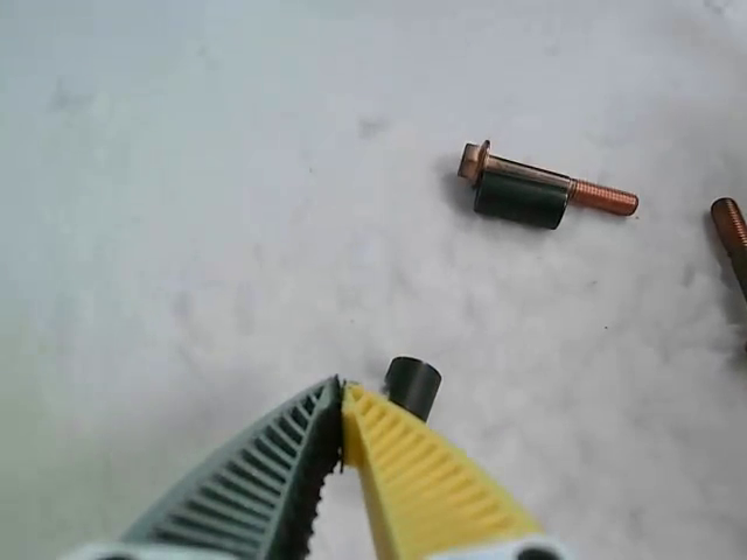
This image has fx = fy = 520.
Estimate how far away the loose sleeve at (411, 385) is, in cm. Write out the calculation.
True size ≈ 1.7 cm
Opposite edges: (385, 375), (436, 396)
Size in the image = √((436 − 385)² + (396 − 375)²) = 55 px
Depth = focal length × true size / size in the image = 520 × 1.7 / 55 = 16.1 cm
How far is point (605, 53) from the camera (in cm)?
25.3
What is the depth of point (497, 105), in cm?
23.5
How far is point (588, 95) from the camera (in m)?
0.239
